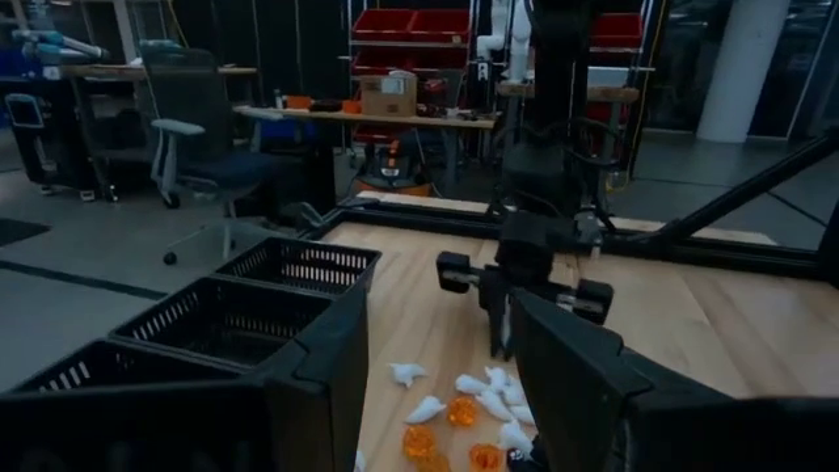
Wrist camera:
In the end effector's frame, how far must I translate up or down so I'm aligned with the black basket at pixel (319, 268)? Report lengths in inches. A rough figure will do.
6 down
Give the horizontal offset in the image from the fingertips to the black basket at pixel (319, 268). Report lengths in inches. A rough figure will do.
5 to the left
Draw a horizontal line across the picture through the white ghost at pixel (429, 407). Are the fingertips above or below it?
above
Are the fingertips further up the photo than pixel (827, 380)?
yes
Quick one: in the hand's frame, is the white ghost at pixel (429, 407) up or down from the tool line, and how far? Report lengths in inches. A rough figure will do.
7 down
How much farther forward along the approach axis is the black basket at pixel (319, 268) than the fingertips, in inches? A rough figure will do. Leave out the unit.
15
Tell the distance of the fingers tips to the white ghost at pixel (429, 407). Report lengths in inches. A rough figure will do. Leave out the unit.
10
